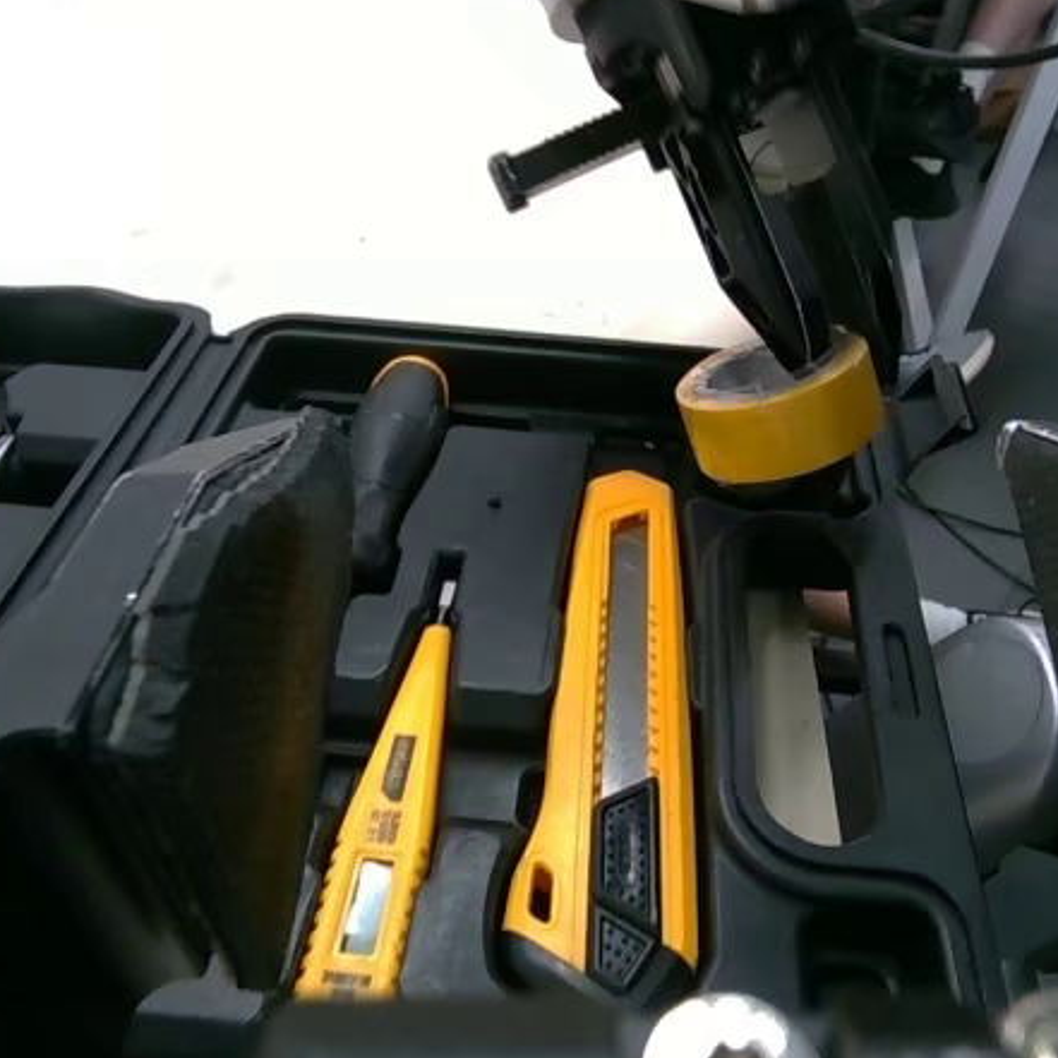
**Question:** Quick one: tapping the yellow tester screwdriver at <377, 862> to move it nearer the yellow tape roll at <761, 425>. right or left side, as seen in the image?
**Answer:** left

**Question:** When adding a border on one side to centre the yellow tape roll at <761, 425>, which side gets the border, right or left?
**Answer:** right

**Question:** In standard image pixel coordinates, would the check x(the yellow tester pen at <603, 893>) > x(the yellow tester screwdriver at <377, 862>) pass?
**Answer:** yes

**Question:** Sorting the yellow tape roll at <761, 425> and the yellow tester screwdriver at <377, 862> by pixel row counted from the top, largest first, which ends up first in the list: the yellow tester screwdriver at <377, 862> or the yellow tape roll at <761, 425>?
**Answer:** the yellow tester screwdriver

